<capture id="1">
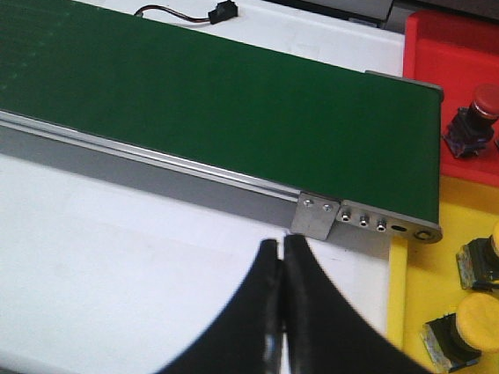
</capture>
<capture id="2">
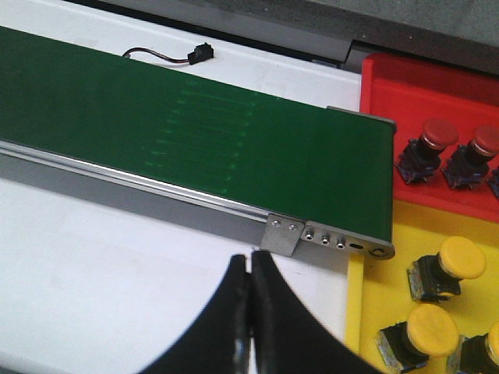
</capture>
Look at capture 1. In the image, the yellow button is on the right.
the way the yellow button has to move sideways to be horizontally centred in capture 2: left.
